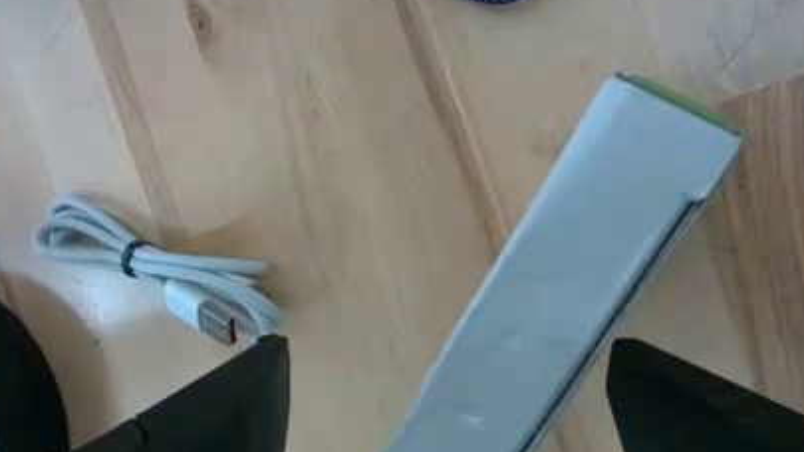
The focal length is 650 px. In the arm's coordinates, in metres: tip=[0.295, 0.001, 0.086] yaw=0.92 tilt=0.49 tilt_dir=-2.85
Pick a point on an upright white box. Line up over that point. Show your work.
Upright white box: pixel (519, 357)
Where the gripper would land: (454, 365)
Error right in the picture ≈ 0.018 m
Error up in the picture ≈ 0.009 m
Picture right, in the arm's axes = (cos(yaw), sin(yaw)) = (cos(0.92), sin(0.92)) = (0.606, 0.796)
Picture up, in the arm's axes = (-sin(yaw), cos(yaw)) = (-0.796, 0.606)
Move = error right × picture right + error up × picture up = 0.018 × (0.606, 0.796) + 0.009 × (-0.796, 0.606) = (0.004, 0.020) m
Goal = tip + move = (0.295, 0.001) + (0.004, 0.020) = (0.299, 0.021) m
Length of the move = √(0.004² + 0.020²) = 0.02040 m
Lined up before moving (within 0.02 m)? 0.02040 ≥ 0.02, so no
